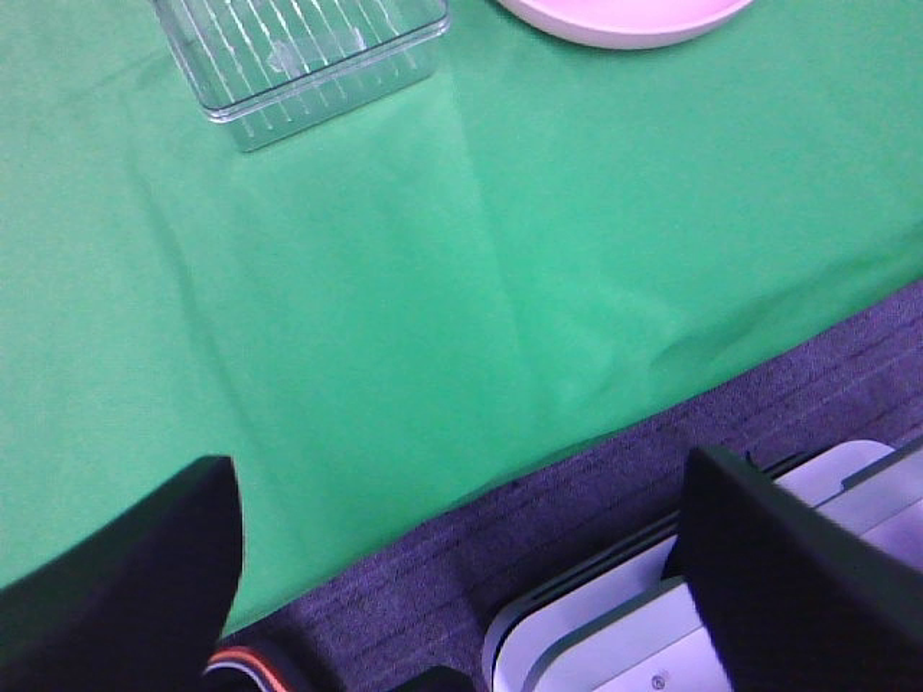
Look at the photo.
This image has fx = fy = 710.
Estimate the distance from the fingertips to the plate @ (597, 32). I need it in cm. Digits only.
33.9
